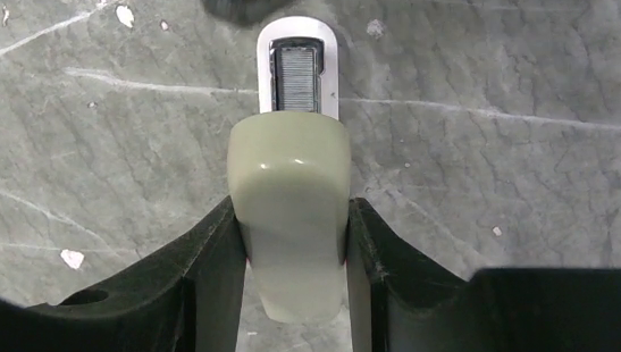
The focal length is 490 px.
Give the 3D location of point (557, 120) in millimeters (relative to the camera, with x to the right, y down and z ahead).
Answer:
(98, -22, 191)

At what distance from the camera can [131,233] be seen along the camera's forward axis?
0.697 ft

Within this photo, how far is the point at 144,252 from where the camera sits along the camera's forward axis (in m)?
0.215

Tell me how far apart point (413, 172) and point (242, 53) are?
8.3 centimetres

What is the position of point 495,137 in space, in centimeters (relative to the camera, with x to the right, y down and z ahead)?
(7.4, -1.5, 19.4)

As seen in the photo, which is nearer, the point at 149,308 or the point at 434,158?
the point at 149,308

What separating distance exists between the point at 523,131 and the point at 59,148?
18.8cm

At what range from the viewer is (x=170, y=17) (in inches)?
7.27

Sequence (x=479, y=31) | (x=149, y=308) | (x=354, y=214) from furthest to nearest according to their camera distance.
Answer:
(x=479, y=31), (x=354, y=214), (x=149, y=308)

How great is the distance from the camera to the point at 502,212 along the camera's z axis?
0.204m

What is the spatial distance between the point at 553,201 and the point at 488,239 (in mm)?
30

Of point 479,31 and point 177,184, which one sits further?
point 177,184

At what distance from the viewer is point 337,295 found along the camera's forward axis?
0.492 feet

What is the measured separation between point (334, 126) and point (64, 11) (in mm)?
134

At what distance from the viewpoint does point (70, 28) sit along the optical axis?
7.37 inches

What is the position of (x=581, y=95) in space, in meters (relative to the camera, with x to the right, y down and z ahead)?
(0.106, -0.031, 0.188)

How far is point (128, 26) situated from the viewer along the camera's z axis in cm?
18.6

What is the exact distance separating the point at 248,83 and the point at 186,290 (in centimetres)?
11.9

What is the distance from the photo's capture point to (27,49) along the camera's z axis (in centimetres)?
19.0

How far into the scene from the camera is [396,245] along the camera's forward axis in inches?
3.96

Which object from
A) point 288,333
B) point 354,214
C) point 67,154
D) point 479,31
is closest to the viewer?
point 354,214

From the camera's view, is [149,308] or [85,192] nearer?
[149,308]

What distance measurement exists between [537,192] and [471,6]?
8.0cm
